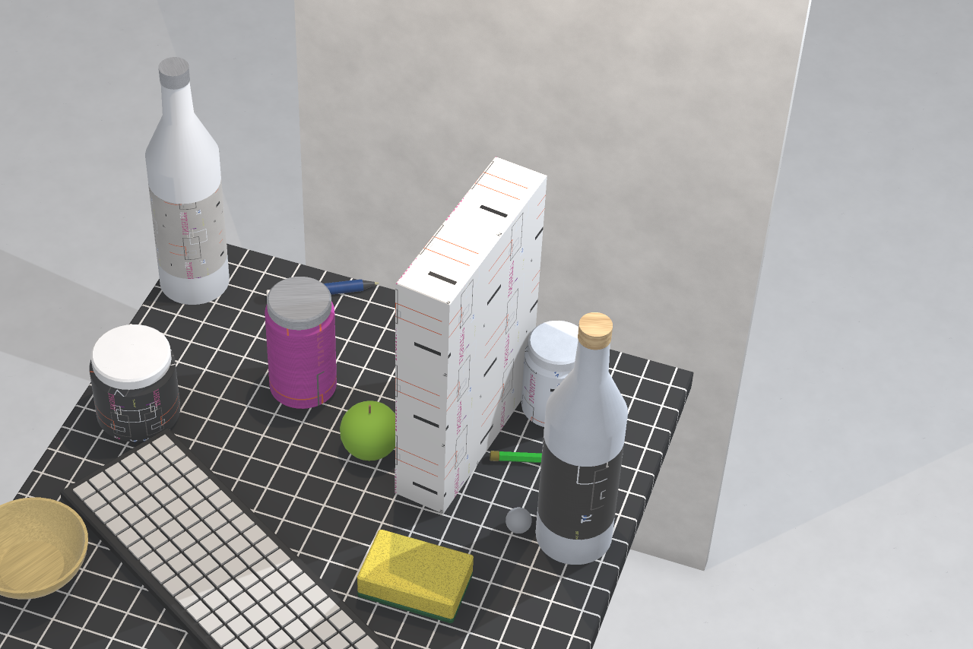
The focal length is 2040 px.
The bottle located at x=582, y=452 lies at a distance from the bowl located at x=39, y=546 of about 0.54m.
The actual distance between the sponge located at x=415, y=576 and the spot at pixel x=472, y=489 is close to 0.15m.
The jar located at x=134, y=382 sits 2.01m from the camera.
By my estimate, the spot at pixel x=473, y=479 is 2.06m from the camera.
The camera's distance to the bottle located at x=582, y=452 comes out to 1.87m.
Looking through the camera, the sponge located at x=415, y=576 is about 1.94m away.
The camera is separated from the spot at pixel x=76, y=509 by 2.00m.
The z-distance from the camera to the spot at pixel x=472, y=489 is 2.05m.
